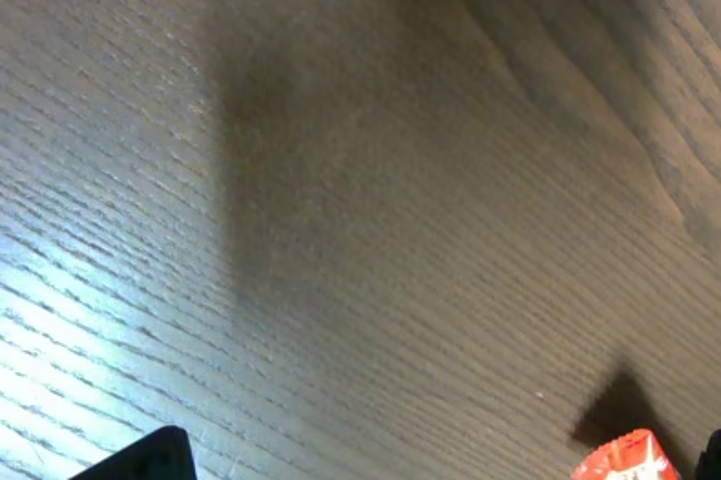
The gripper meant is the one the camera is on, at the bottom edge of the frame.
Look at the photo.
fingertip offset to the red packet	Right 2.8in; down 3.9in; forward 3.7in.
